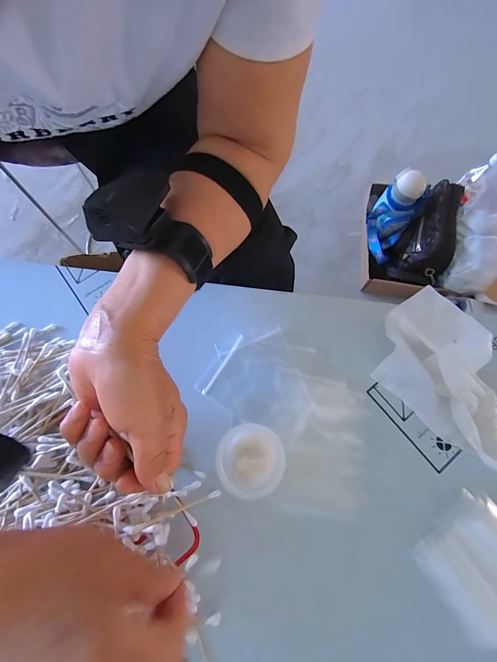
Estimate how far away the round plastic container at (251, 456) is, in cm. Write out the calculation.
Endpoints: (249, 422), (249, 499)
True span ≈ 6.5 cm
Span in pixels = 499 - 422 = 77 px
Focal length ≈ 280 px
Distance from the camera = focal length · true span / span in pixels = 280 · 6.5 / 77 = 23.6 cm
